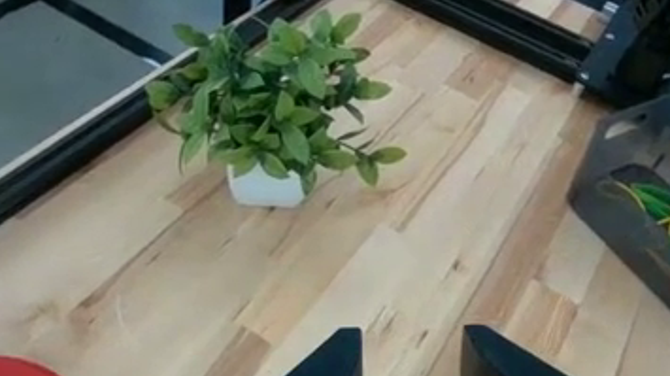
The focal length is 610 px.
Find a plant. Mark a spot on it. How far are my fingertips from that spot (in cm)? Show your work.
Where the fingertips would meet: pixel (419, 355), depth ≈ 11.0 cm
Plant: pixel (259, 97), depth ≈ 39.5 cm
Ahead = object depth - fingertip depth = 39.5 - 11.0 = 28.5 cm
Right of the fingertips ≈ -7.6 cm
Down from the fingertips ≈ -11.6 cm
Straight-line distance = sqrt(ahead^2 + right^2 + down^2) = sqrt(28.5^2 + (-7.6)^2 + (-11.6)^2) = 31.7 cm
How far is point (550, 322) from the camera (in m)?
0.488
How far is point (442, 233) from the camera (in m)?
0.527
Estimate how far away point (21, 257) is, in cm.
44.1
